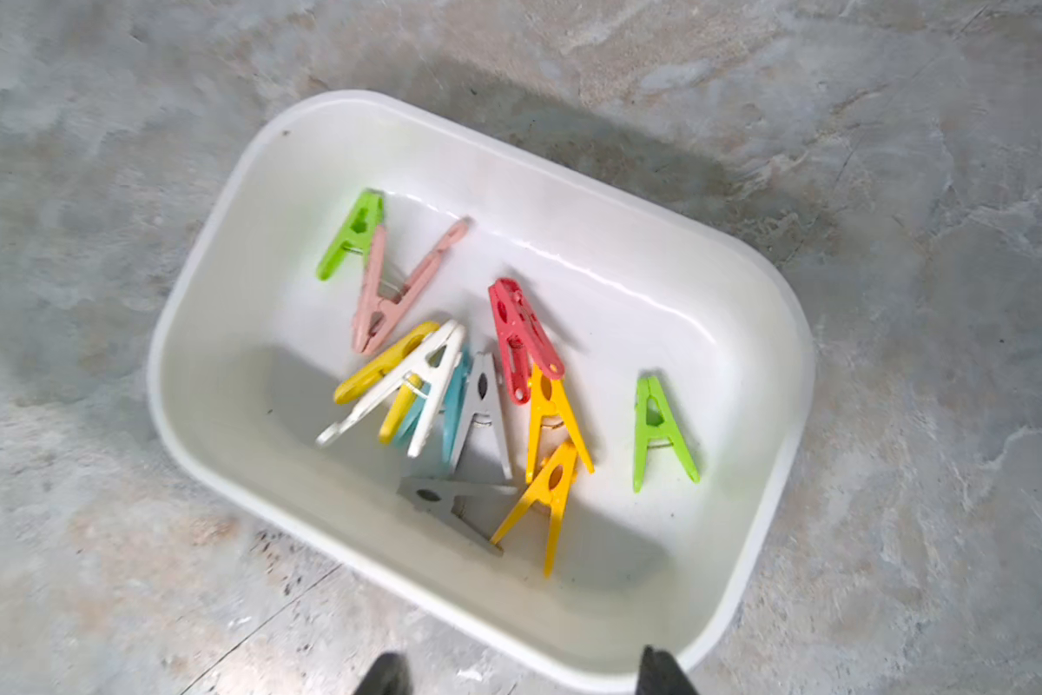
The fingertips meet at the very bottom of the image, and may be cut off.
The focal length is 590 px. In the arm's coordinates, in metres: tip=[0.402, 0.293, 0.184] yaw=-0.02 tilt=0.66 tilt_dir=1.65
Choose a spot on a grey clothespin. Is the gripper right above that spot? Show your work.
Grey clothespin: at (434, 494)
Where the gripper would land: (541, 553)
Gap right in the image ~ -0.049 m
Gap up in the image ~ 0.023 m
Image right, in the arm's axes = (cos(yaw), sin(yaw)) = (cos(-0.02), sin(-0.02)) = (1.000, -0.020)
Image up, in the arm's axes = (-sin(yaw), cos(yaw)) = (0.020, 1.000)
Move = gap right * image right + gap up * image up = -0.049 * (1.000, -0.020) + 0.023 * (0.020, 1.000) = (-0.049, 0.024) m
Goal = tip + move = (0.402, 0.293) + (-0.049, 0.024) = (0.353, 0.317) m
Length of the move = sqrt((-0.049)**2 + 0.024**2) = 0.055 m
Lined up (within 0.02 m)? 0.055 >= 0.02, so no
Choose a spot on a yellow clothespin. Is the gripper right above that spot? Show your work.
Yellow clothespin: at (550, 491)
Where the gripper would land: (541, 553)
Gap right in the image ~ 0.003 m
Gap up in the image ~ 0.025 m
Image right, in the arm's axes = (cos(yaw), sin(yaw)) = (cos(-0.02), sin(-0.02)) = (1.000, -0.020)
Image up, in the arm's axes = (-sin(yaw), cos(yaw)) = (0.020, 1.000)
Move = gap right * image right + gap up * image up = 0.003 * (1.000, -0.020) + 0.025 * (0.020, 1.000) = (0.004, 0.025) m
Goal = tip + move = (0.402, 0.293) + (0.004, 0.025) = (0.406, 0.318) m
Length of the move = sqrt(0.004**2 + 0.025**2) = 0.025 m
Lined up (within 0.02 m)? 0.025 >= 0.02, so no
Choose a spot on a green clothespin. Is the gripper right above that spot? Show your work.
Green clothespin: at (654, 418)
Where the gripper would land: (541, 553)
Gap right in the image ~ 0.053 m
Gap up in the image ~ 0.057 m
Image right, in the arm's axes = (cos(yaw), sin(yaw)) = (cos(-0.02), sin(-0.02)) = (1.000, -0.020)
Image up, in the arm's axes = (-sin(yaw), cos(yaw)) = (0.020, 1.000)
Move = gap right * image right + gap up * image up = 0.053 * (1.000, -0.020) + 0.057 * (0.020, 1.000) = (0.054, 0.056) m
Goal = tip + move = (0.402, 0.293) + (0.054, 0.056) = (0.456, 0.349) m
Length of the move = sqrt(0.054**2 + 0.056**2) = 0.078 m
Lined up (within 0.02 m)? 0.078 >= 0.02, so no
